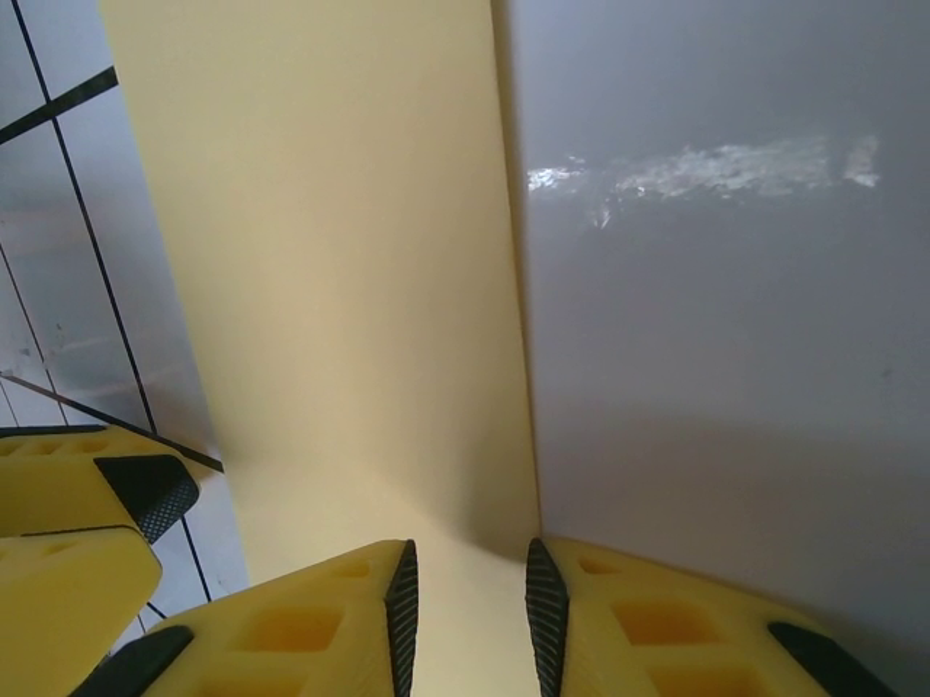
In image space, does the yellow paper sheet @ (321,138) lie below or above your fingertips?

above

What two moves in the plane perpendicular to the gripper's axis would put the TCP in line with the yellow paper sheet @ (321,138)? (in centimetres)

2.5 centimetres to the left, then 6.2 centimetres up

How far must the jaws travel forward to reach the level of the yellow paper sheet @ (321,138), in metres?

0.030 metres

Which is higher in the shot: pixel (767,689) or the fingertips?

the fingertips

